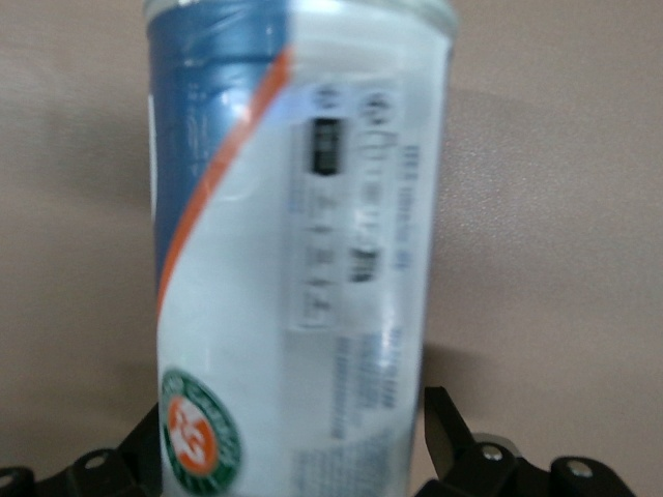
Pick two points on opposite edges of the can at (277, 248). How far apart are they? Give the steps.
Actual size ≈ 6.4 cm
Endpoints: (155, 248), (429, 248)
Apparent size = 429 - 155 = 274 px
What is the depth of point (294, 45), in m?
0.076
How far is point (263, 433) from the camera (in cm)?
9.0
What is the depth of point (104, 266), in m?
0.160
